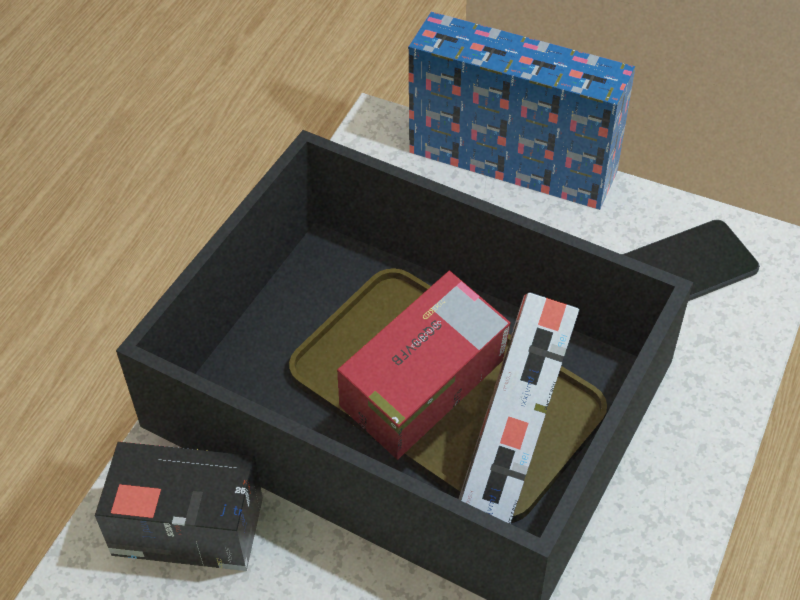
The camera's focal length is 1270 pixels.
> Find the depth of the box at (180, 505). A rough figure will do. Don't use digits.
One hundred three centimetres
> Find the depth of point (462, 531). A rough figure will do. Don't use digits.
Ninety-nine centimetres
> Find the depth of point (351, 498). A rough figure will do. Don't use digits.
One hundred five centimetres
